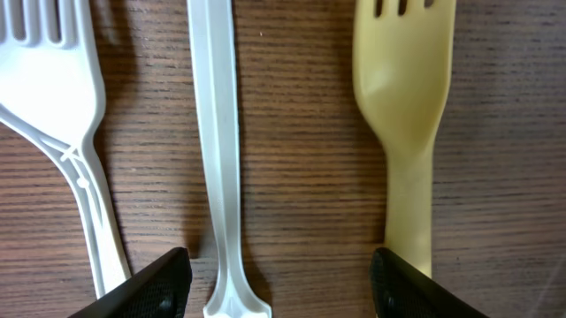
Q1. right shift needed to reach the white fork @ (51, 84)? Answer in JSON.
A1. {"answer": false}

